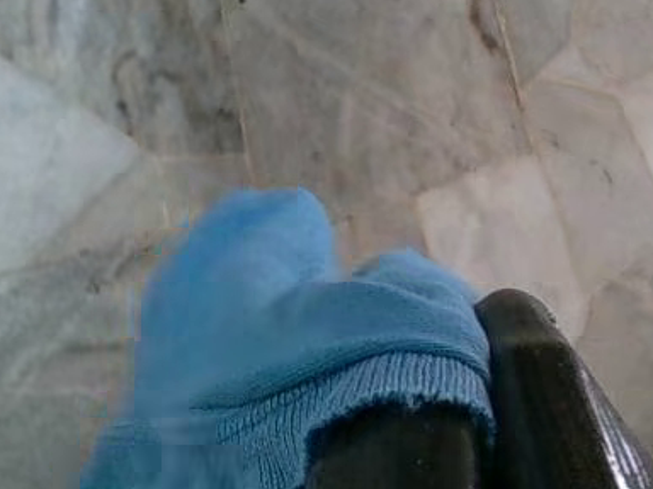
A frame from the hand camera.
Tell me how much more distant the spot at (x=107, y=28) is than the blue cloth @ (x=271, y=394). By about 71 cm.
What's the straight distance from the spot at (x=107, y=28) over to the blue cloth @ (x=271, y=394)? It comes to 78 cm.
What's the range from the camera to the spot at (x=318, y=221)? Looks like 14 cm.
Quick one: the spot at (x=143, y=61) nearer the lens than the spot at (x=97, y=350)? (yes/no) No
What is the distance between the camera and the spot at (x=65, y=146)? 74 cm.
